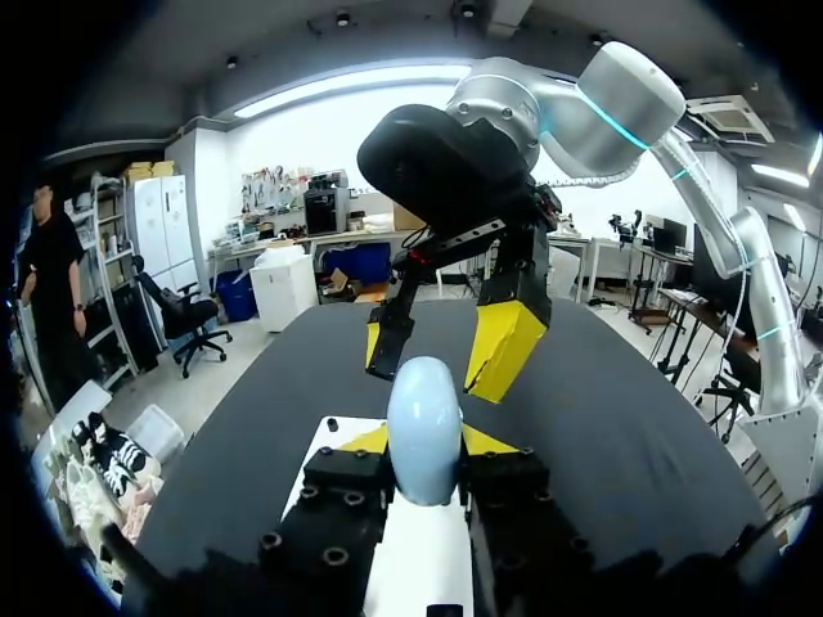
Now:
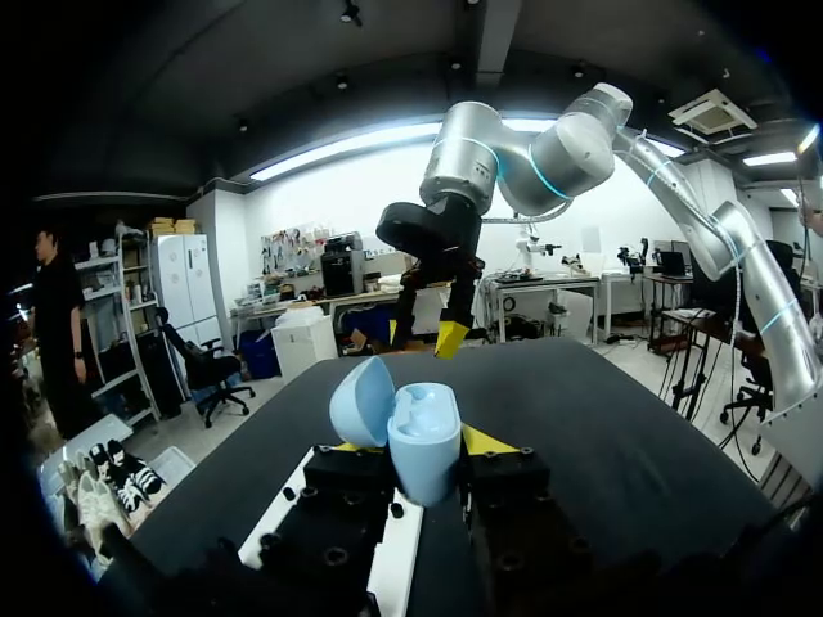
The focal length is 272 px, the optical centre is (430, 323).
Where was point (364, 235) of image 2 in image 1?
[350, 173]
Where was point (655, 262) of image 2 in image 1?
[645, 235]
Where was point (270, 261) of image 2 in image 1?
[250, 199]
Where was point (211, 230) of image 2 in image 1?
[190, 171]
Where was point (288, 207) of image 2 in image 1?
[272, 143]
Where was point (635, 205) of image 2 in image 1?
[633, 176]
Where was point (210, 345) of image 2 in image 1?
[186, 290]
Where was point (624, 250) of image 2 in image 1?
[616, 217]
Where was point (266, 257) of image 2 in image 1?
[246, 195]
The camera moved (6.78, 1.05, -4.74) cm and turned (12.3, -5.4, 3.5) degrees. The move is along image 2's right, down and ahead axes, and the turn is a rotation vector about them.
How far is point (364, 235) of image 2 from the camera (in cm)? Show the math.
Match in image 1: (350, 173)
Lens distortion: too large to triangulate
Depth by eye ~ 302.7 cm
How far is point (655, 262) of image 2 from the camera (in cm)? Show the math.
Match in image 1: (645, 235)
Lens distortion: too large to triangulate
Depth by eye ~ 238.6 cm
